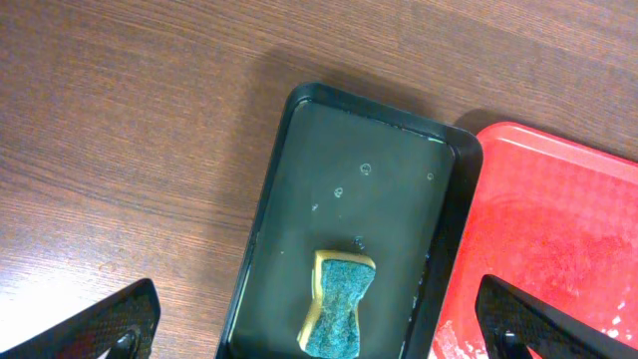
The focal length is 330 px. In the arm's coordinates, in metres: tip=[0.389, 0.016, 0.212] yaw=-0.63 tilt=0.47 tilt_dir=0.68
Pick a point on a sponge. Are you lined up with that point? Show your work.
Sponge: at (344, 269)
Where the gripper would land: (288, 215)
Error right in the image: about 0.050 m
Error up in the image: about -0.046 m
Image right, in the arm's axes = (cos(yaw), sin(yaw)) = (cos(-0.63), sin(-0.63)) = (0.808, -0.589)
Image up, in the arm's axes = (-sin(yaw), cos(yaw)) = (0.589, 0.808)
Move = error right * image right + error up * image up = 0.050 * (0.808, -0.589) + (-0.046) * (0.589, 0.808) = (0.013, -0.067) m
Target = tip + move = (0.389, 0.016) + (0.013, -0.067) = (0.402, -0.051) m
Distance to move = sqrt(0.013^2 + (-0.067)^2) = 0.068 m
Lined up (within 0.02 m)? 0.068 >= 0.02, so no
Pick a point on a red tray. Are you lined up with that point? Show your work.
Red tray: at (550, 237)
Where the gripper would land: (288, 215)
Error right in the image: about 0.288 m
Error up in the image: about -0.026 m
Image right, in the arm's axes = (cos(yaw), sin(yaw)) = (cos(-0.63), sin(-0.63)) = (0.808, -0.589)
Image up, in the arm's axes = (-sin(yaw), cos(yaw)) = (0.589, 0.808)
Move = error right * image right + error up * image up = 0.288 * (0.808, -0.589) + (-0.026) * (0.589, 0.808) = (0.217, -0.191) m
Target = tip + move = (0.389, 0.016) + (0.217, -0.191) = (0.606, -0.175) m
Distance to move = sqrt(0.217^2 + (-0.191)^2) = 0.289 m
Lined up (within 0.02 m)? 0.289 >= 0.02, so no
